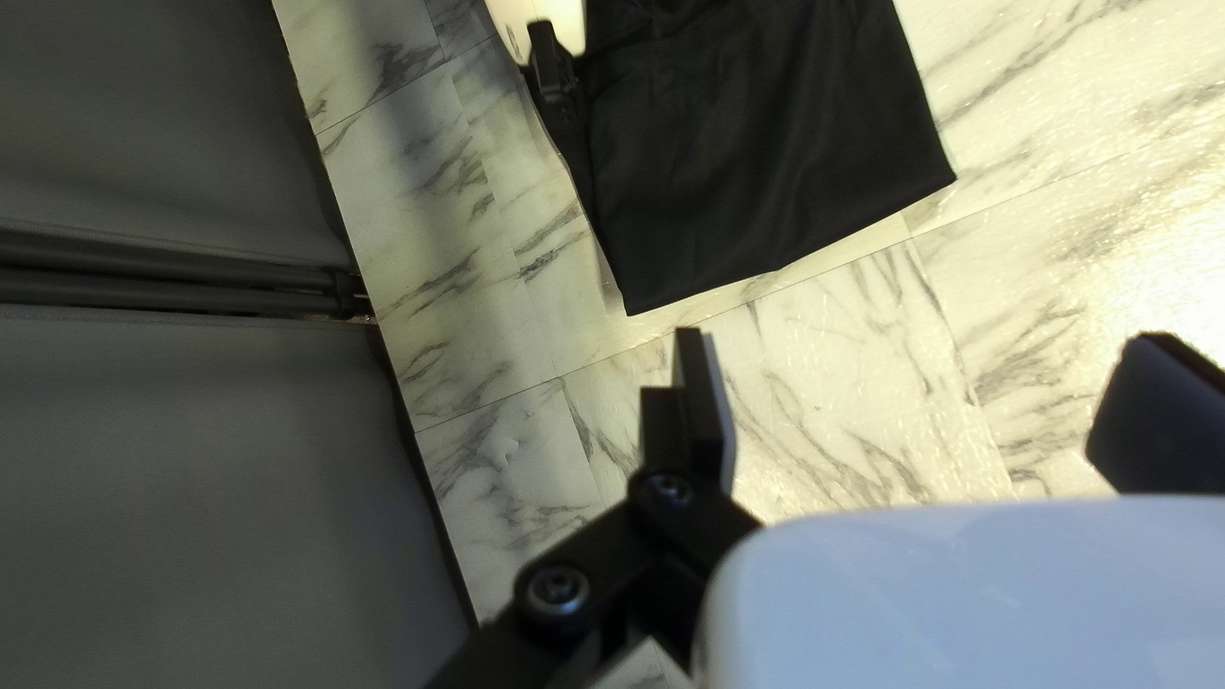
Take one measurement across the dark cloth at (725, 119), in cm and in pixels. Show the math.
Actual span ≈ 27.5 cm
Edges: (572, 174), (909, 54)
Apparent span = sqrt((909 - 572)^2 + (174 - 54)^2) = 358 px
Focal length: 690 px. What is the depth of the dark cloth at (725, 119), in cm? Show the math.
Distance from the camera = focal length * actual span / apparent span = 690 * 27.5 / 358 = 53.0 cm
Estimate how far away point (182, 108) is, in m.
0.57
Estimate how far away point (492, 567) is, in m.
0.63
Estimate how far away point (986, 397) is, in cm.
50.7
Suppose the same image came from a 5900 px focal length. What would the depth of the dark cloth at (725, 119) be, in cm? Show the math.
Distance from the camera = focal length * actual span / apparent span = 5900 * 27.5 / 358 = 453.2 cm
